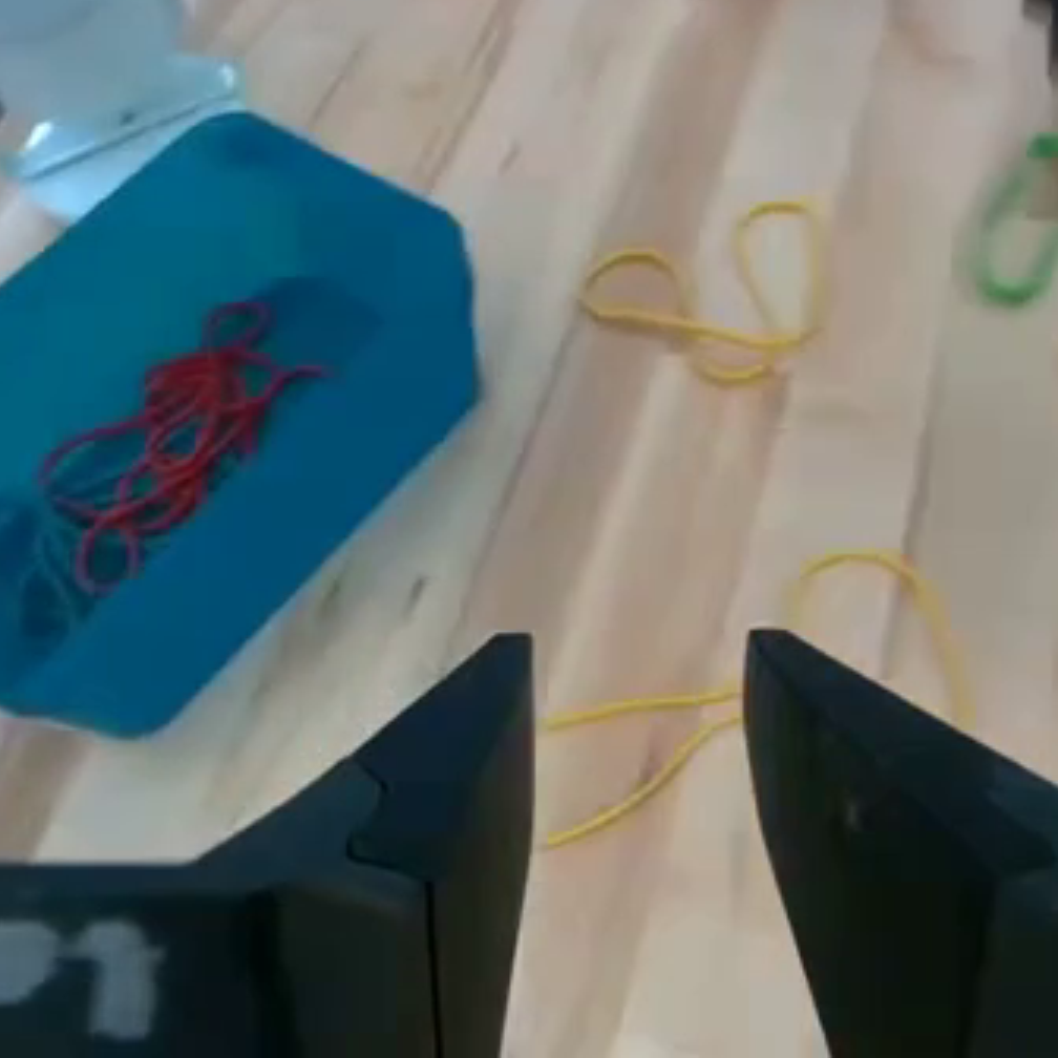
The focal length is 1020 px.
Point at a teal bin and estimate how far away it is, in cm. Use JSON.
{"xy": [250, 221], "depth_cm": 37.6}
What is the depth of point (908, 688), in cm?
27.7
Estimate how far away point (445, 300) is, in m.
0.299
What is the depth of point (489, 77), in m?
0.441
